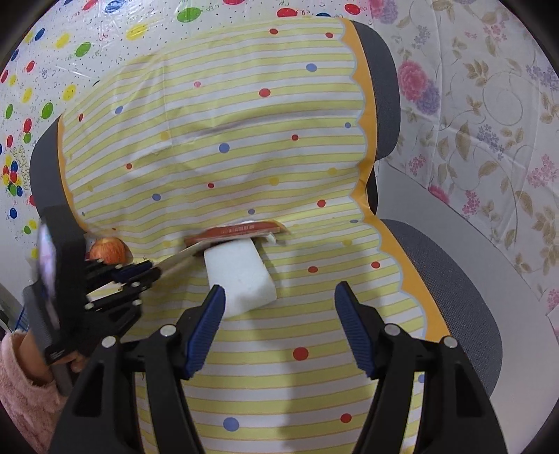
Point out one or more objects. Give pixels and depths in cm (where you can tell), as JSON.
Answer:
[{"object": "grey office chair", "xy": [450, 279], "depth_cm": 20.0}, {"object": "pink fleecy sleeve", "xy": [21, 380]}, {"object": "white rectangular foam block", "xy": [241, 275], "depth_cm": 23.8}, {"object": "packet", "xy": [237, 231], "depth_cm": 32.1}]

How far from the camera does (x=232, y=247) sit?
0.276m

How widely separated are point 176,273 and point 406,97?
63.1cm

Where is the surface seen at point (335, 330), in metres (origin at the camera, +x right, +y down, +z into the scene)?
(0.058, 0.097, 0.199)

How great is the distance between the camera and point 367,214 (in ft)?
1.141

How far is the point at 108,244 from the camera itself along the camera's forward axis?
1.047 feet

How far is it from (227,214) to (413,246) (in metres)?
0.291

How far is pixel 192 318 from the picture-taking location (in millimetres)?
88

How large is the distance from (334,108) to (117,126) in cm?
32.0

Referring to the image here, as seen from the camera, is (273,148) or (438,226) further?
(438,226)

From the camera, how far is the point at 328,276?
0.258 metres

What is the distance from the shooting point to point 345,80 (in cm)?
23.3

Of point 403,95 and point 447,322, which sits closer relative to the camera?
point 447,322

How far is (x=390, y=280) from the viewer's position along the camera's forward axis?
0.751 ft

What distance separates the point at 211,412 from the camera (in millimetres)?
140

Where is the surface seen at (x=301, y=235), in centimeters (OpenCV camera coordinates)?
(3.5, 0.1, 33.0)

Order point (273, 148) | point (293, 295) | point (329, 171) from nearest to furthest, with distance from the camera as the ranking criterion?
point (293, 295)
point (273, 148)
point (329, 171)

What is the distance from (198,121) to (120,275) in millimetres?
219
